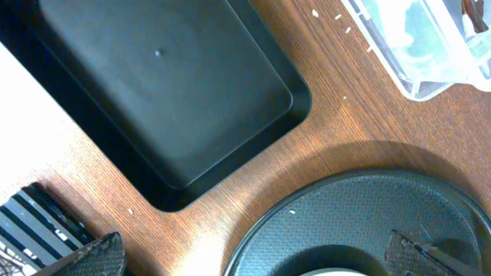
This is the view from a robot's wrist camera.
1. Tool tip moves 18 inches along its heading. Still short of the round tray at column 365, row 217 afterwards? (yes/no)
No
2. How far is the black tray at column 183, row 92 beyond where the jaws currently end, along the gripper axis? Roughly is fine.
Roughly 21 centimetres.
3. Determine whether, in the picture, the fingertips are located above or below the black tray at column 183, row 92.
In the picture, the fingertips are below the black tray at column 183, row 92.
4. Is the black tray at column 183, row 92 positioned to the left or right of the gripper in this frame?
Left, I think.
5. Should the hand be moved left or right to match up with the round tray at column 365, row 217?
From what I can see, right.
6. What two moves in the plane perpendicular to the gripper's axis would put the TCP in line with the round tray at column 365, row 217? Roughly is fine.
The gripper should go 13 centimetres to the right and 15 centimetres down.
